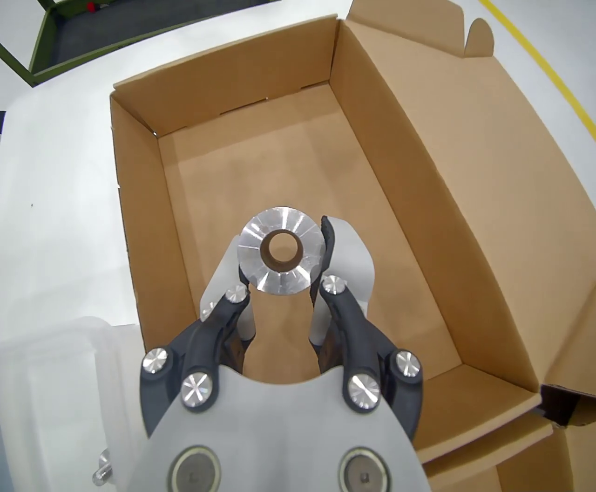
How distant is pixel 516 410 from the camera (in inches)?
4.38

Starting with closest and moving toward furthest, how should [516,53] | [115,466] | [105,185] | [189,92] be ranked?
[115,466] < [189,92] < [105,185] < [516,53]

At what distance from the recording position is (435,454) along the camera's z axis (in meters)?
0.11

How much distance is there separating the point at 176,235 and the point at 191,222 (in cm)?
1.8

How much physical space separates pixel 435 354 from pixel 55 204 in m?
0.41

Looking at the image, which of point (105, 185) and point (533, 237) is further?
point (105, 185)

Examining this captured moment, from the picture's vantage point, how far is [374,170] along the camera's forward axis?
217mm

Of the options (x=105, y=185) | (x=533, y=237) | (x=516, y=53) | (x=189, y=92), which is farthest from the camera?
(x=516, y=53)

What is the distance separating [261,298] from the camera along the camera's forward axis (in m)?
0.20

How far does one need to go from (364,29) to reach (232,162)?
0.17 metres

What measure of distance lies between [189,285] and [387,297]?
17.6 cm

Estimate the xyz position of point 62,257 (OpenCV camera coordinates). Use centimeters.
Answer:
(-23.9, 2.0, 22.2)

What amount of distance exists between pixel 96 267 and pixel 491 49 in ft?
1.81

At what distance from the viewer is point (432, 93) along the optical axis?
0.18 metres

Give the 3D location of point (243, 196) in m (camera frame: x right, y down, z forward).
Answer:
(-0.047, -0.040, 0.220)

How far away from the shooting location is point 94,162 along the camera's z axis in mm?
247

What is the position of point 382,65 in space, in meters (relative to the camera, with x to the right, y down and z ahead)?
(0.073, -0.139, 0.173)

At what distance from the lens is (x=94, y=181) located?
0.790 ft

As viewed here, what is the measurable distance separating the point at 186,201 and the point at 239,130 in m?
0.09

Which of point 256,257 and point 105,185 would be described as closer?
point 256,257

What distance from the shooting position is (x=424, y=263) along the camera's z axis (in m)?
0.19

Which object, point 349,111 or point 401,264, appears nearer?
point 401,264

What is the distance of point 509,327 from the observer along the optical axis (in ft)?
0.41
